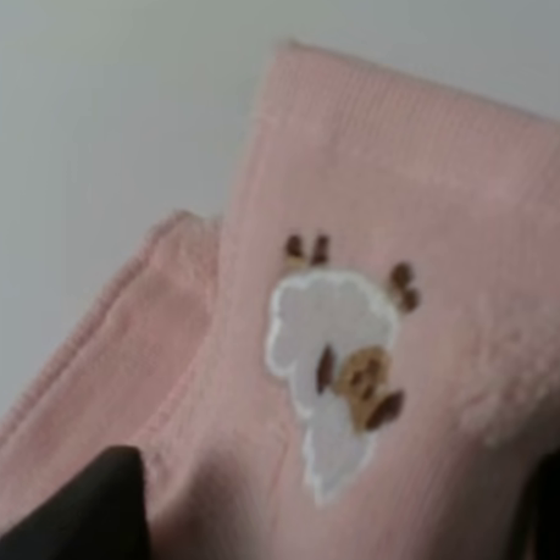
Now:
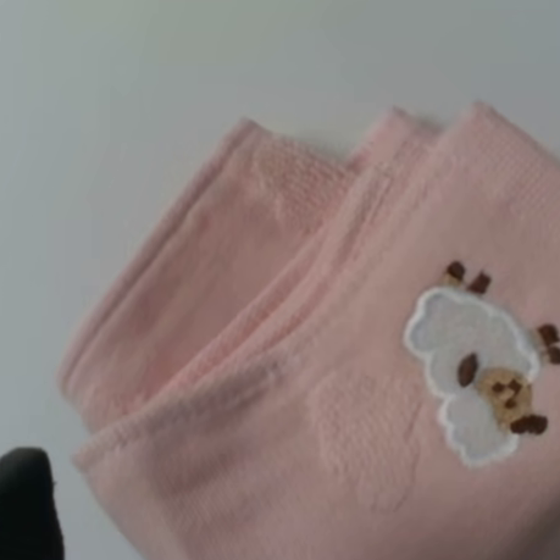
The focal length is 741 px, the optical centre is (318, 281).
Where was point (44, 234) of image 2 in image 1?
out of view
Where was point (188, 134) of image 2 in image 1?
[105, 244]
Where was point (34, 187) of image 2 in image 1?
out of view
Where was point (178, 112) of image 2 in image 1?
[93, 222]
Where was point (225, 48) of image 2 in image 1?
[135, 146]
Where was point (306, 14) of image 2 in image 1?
[217, 98]
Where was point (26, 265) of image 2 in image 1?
out of view
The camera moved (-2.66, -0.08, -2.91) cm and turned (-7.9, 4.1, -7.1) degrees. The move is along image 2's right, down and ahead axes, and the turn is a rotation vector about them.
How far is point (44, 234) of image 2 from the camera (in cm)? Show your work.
In image 1: out of view, so can't triangulate
Depth ≈ 21.5 cm
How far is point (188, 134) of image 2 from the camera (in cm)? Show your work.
In image 1: (105, 244)
Lens distortion: small
With the camera's turn undone = (105, 244) rotated by (7.9, -4.1, 7.1) degrees = (55, 107)
Shift in x = 55 - 188 = -133 px
Pixels from centre = 55 - 318 = -263 px
Depth = (focal length × move right - pixels from centre × move ahead) / shift = (741 × (-2.66) - (-263) × (-2.91)) / (-133) = (-1971.06 - 765.33) / (-133) = -2736.39 / (-133) = 20.6 cm
